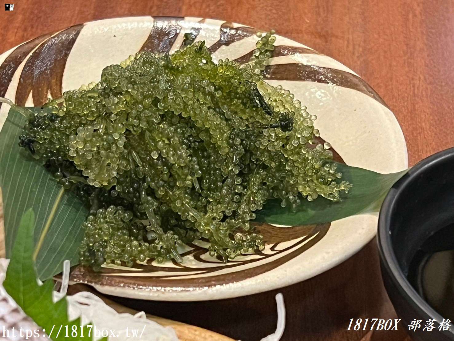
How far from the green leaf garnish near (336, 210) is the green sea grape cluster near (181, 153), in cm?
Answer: About 6.6 cm, straight-line.
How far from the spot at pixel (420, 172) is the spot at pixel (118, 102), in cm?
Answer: About 11.0 cm, straight-line.
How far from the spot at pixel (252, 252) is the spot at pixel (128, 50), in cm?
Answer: About 12.8 cm, straight-line.
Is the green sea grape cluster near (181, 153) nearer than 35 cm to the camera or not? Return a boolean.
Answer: True
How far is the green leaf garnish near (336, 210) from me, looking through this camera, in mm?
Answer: Its depth is about 260 mm.
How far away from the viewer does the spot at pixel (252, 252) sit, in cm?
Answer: 25.4 cm or so.
